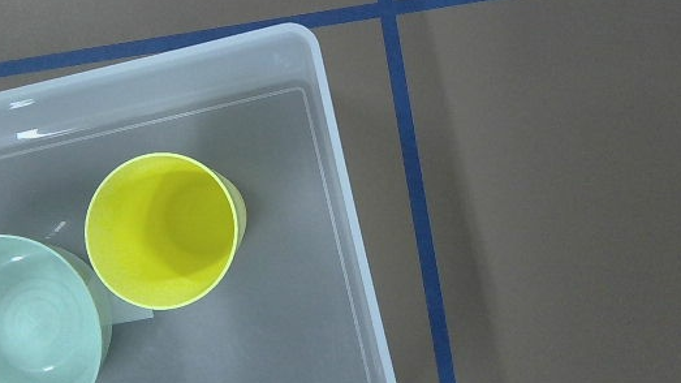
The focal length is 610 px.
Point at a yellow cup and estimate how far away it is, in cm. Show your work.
Position in the image: (167, 218)
Opposite edges: (126, 300), (196, 160)
Span in pixels = √((196 - 126)² + (300 - 160)²) = 157 px
Physical span ≈ 8.9 cm
Depth = focal length × physical span / span in pixels = 610 × 8.9 / 157 = 34.6 cm
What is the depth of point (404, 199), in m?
0.39
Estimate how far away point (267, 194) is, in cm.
39.0
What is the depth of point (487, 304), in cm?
38.1
